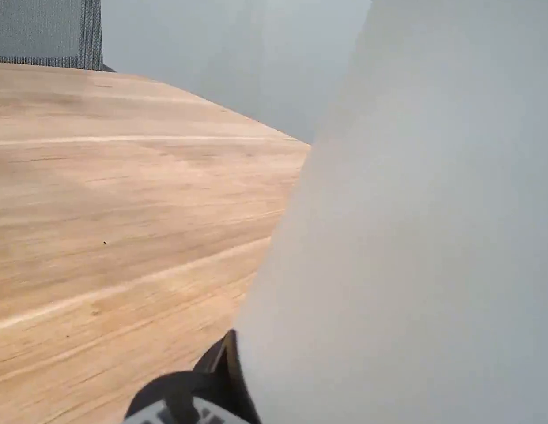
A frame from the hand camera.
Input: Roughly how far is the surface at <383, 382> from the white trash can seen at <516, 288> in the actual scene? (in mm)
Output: 31 mm.
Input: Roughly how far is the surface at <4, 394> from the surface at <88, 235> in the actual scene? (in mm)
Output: 129 mm.
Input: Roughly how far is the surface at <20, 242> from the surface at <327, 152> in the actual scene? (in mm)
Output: 181 mm.
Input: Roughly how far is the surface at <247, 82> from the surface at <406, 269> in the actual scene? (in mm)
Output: 2477 mm.
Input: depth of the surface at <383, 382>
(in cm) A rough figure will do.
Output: 8 cm.
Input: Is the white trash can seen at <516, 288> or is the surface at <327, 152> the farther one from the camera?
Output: The surface at <327, 152>.
